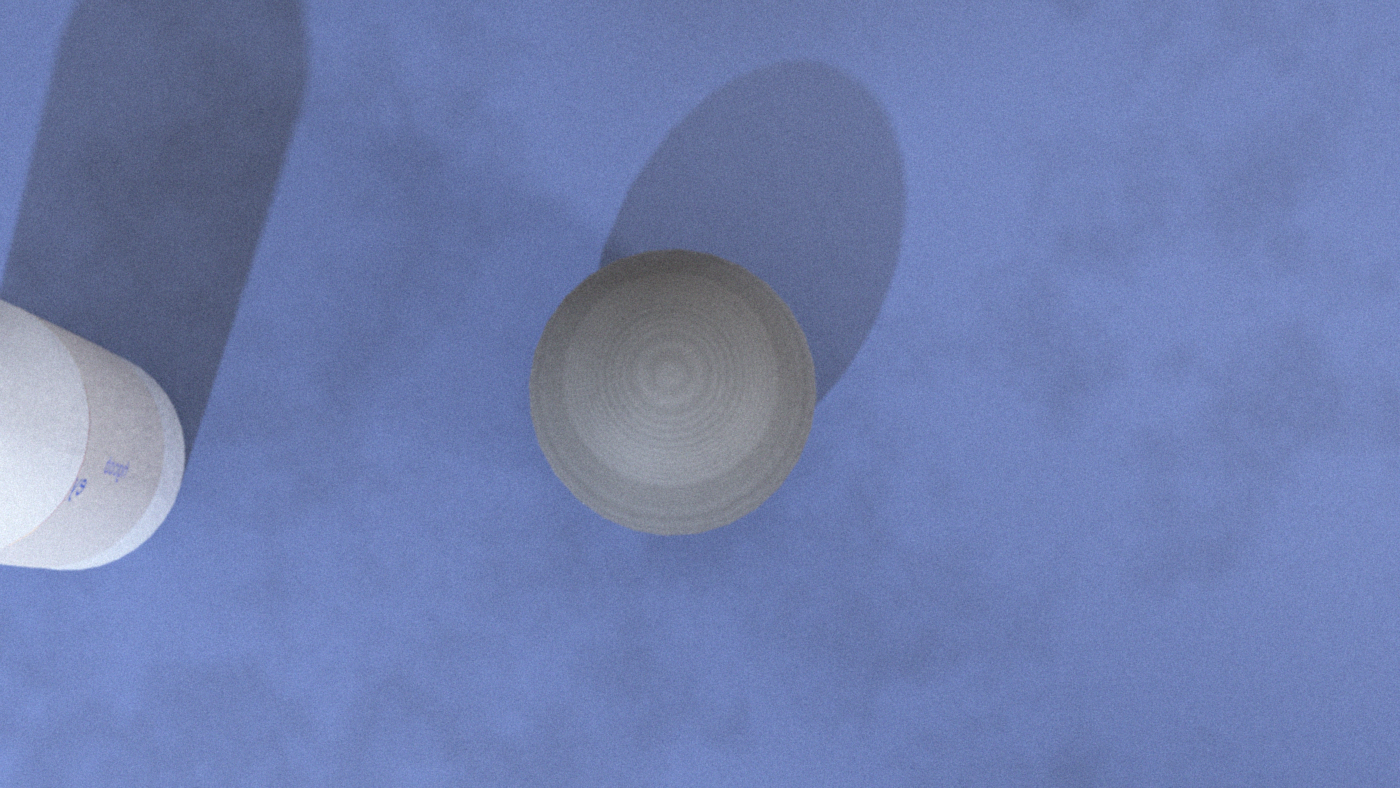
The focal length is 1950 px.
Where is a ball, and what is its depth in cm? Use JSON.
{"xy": [672, 392], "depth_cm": 34.2}
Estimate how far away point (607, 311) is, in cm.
35.0
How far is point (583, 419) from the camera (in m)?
0.348
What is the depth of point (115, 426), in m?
0.350
